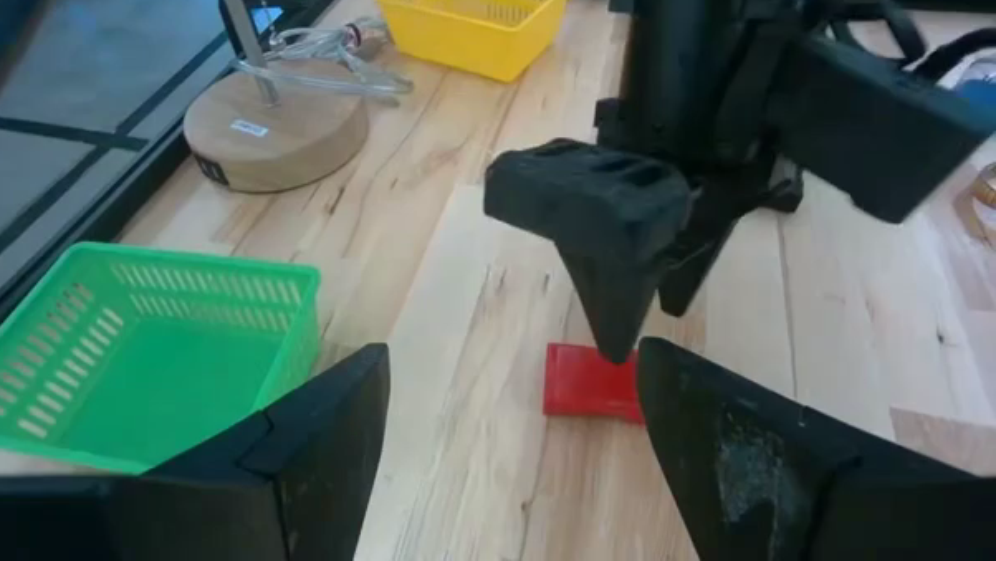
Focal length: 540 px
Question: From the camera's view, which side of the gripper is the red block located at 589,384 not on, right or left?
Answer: left

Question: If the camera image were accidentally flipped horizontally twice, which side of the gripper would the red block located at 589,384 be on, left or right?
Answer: right

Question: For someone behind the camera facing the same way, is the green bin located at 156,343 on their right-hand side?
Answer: no

